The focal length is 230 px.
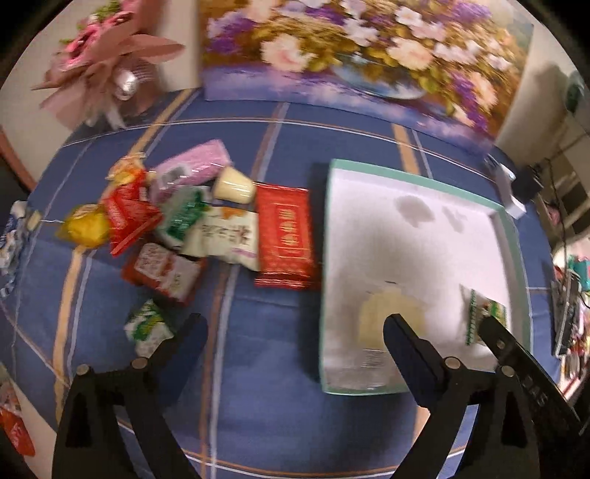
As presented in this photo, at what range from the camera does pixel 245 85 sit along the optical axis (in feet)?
1.043

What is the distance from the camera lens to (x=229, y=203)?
0.774ft

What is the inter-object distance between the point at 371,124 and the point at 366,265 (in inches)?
10.51

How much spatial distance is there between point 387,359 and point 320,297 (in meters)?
0.088

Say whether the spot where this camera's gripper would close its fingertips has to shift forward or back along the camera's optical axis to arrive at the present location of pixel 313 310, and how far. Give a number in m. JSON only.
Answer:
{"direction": "forward", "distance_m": 0.069}

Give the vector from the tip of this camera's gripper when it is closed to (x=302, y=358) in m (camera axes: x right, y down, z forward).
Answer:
(0.008, 0.057, 0.050)

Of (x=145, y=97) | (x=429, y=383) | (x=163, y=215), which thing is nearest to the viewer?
(x=429, y=383)

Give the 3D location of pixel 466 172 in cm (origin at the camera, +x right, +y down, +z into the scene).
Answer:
(31.3, -14.6, 30.5)

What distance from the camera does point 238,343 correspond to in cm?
18.3

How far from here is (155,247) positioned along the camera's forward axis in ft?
0.627

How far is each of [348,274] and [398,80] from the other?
342 millimetres

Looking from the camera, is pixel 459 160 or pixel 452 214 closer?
pixel 452 214

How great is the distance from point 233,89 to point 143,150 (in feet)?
0.639

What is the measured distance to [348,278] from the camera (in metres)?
0.210

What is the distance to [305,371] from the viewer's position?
0.577 feet

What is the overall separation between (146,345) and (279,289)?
0.133 m

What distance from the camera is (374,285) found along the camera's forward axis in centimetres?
20.9

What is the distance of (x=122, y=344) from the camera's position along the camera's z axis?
0.169 m

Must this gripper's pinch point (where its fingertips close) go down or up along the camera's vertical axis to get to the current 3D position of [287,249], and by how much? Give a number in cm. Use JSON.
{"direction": "up", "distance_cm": 3.7}

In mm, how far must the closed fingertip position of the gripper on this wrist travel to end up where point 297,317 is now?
69

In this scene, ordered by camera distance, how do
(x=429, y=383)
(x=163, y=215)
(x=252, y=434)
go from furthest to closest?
1. (x=163, y=215)
2. (x=252, y=434)
3. (x=429, y=383)

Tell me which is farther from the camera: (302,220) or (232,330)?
(302,220)

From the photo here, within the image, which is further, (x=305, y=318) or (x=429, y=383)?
(x=305, y=318)

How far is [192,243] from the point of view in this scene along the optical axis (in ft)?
0.681

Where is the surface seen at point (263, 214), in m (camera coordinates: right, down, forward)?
(-0.030, -0.037, 0.217)

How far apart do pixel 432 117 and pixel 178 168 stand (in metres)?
0.427

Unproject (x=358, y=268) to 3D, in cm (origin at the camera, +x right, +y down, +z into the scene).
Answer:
(6.2, 1.6, 21.5)
